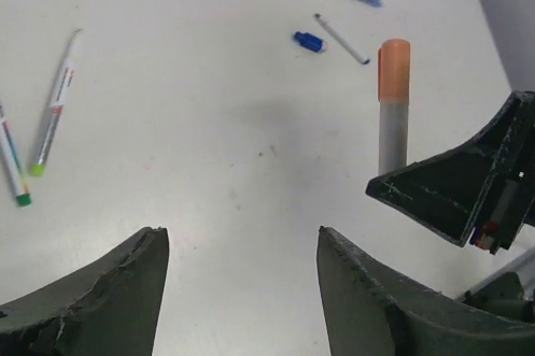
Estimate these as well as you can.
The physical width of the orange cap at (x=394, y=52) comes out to 22 mm.
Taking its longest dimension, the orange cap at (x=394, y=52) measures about 44 mm.
